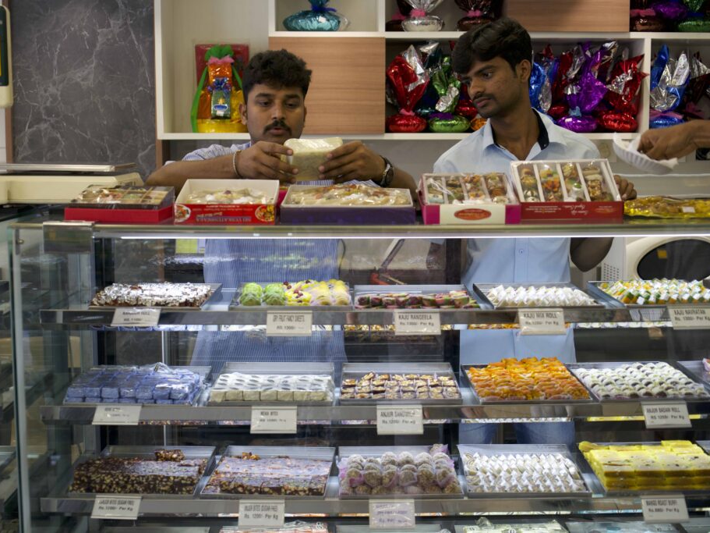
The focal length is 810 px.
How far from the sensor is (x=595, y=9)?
14.8 ft

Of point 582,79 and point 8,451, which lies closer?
point 8,451

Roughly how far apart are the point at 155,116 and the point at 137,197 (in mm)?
2832

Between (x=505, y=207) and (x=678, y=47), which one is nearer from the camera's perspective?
(x=505, y=207)

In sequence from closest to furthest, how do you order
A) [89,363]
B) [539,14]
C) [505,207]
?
[505,207] → [89,363] → [539,14]

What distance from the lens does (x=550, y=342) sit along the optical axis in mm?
2699

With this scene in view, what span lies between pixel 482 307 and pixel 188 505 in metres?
1.00

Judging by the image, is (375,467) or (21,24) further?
(21,24)

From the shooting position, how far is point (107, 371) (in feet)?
8.20

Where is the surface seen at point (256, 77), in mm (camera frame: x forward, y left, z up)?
(2912, 353, 678)

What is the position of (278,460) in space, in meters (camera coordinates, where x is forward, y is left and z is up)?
(2.53, 0.24, -0.60)

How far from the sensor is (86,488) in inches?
93.4

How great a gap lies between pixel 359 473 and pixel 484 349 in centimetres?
58

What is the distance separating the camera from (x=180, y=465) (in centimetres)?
247

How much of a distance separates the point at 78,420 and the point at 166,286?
45 cm

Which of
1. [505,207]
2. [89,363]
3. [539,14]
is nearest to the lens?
[505,207]

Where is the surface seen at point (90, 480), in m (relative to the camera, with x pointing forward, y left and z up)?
(2.39, 0.78, -0.63)

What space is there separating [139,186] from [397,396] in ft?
3.19

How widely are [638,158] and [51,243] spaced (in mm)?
1632

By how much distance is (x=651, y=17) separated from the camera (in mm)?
4573

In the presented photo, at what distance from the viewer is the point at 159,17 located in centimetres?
451

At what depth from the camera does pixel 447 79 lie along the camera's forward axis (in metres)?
4.59

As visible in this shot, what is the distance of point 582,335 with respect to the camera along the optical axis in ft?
8.72
